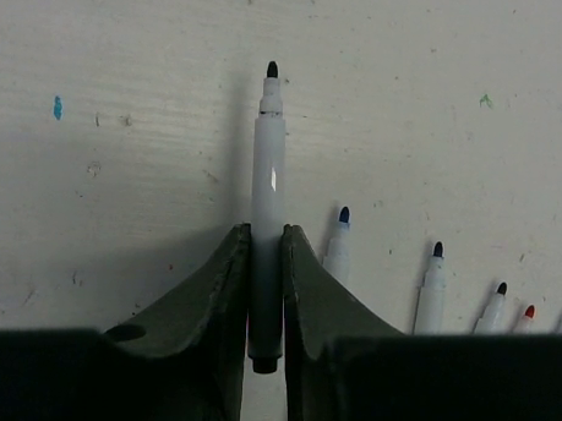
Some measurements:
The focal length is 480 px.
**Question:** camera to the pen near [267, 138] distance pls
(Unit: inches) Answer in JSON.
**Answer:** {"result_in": 5.4}

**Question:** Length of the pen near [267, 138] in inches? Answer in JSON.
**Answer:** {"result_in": 3.6}

